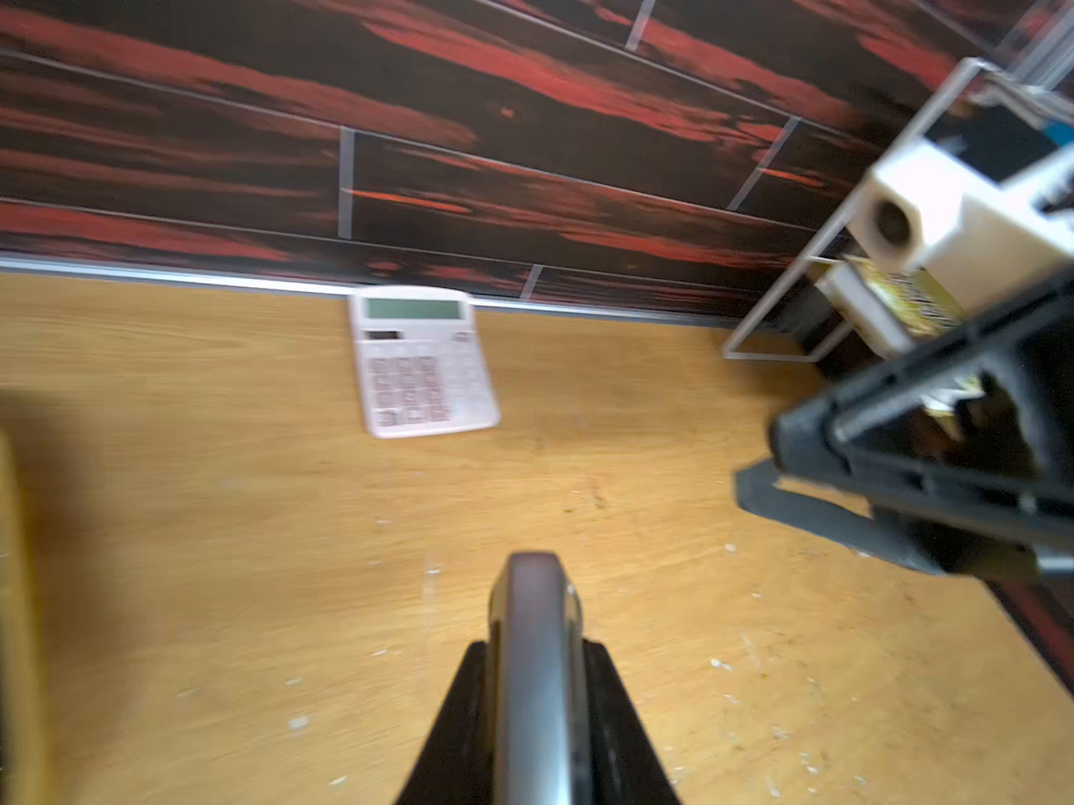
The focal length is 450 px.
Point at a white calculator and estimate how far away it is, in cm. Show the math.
Location: (419, 361)
Edge pixels: (357, 367), (480, 350)
Size in the image = sqrt((480 - 357)**2 + (367 - 350)**2) = 124 px
Actual size ~ 11.9 cm
Depth = focal length * actual size / size in the image = 450 * 11.9 / 124 = 43.2 cm
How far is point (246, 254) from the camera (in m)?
0.46
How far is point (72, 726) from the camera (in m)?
0.23
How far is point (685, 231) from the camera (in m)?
0.60
